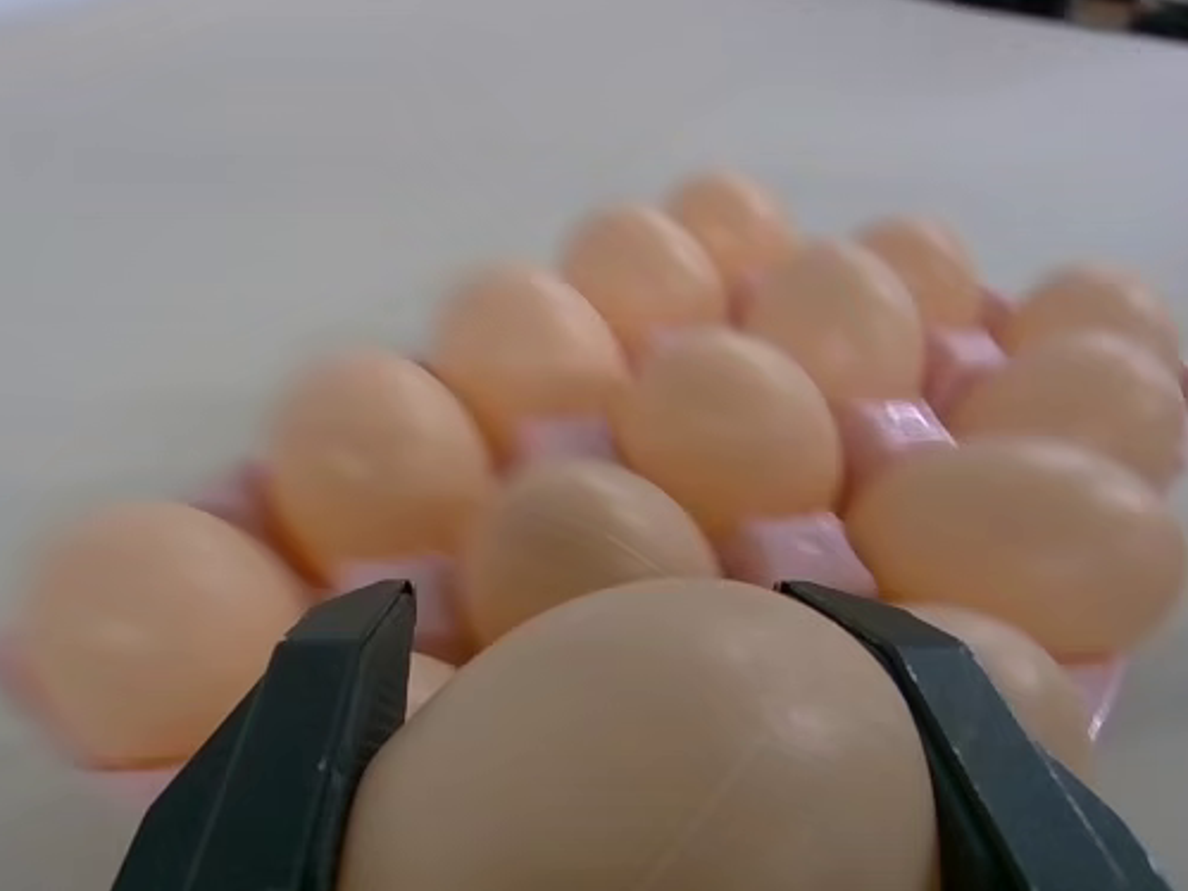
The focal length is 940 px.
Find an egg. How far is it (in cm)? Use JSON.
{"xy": [639, 882], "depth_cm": 5.9}
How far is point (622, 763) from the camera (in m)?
0.062
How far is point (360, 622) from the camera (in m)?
0.081
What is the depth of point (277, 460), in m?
0.159
